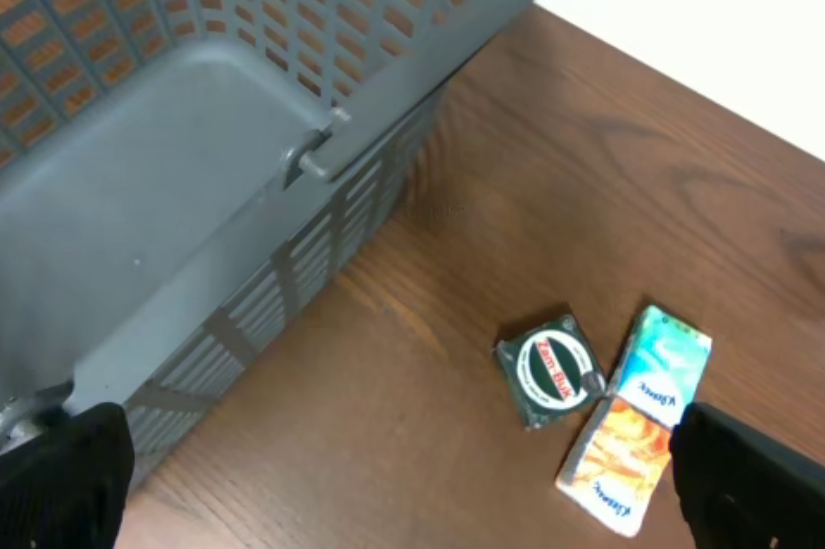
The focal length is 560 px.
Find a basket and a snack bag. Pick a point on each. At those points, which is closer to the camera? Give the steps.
Basket: at (142, 94), depth ~ 45.0 cm
Snack bag: at (618, 460), depth ~ 37.5 cm
Compare the depths: 37.5 < 45.0
Answer: snack bag
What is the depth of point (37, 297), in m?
0.387
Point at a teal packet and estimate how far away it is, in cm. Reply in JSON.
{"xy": [656, 378], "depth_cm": 39.7}
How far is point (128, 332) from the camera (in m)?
0.141
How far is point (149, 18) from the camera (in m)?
0.421
